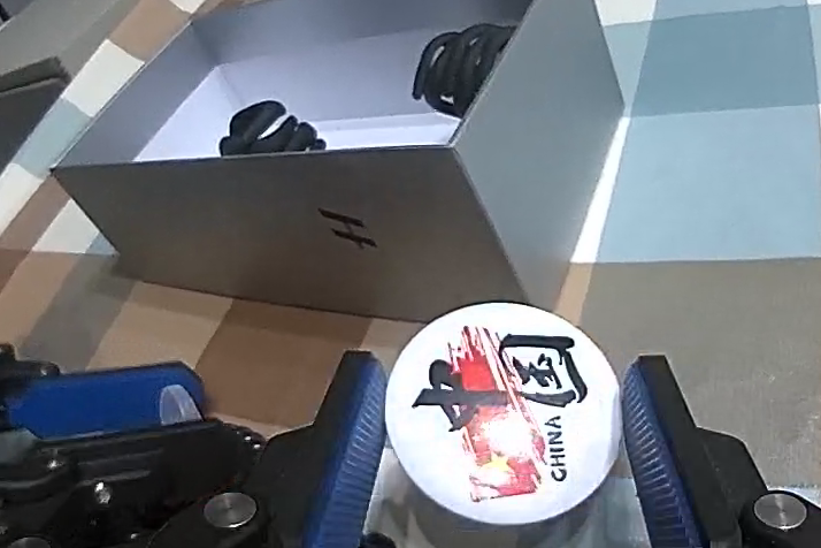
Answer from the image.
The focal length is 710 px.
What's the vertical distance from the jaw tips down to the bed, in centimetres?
3.6cm.
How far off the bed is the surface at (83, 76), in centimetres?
2.1cm.
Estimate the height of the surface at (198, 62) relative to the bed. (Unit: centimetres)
4.7cm.
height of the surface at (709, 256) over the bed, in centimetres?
0.0cm.
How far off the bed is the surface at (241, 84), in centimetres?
2.7cm.
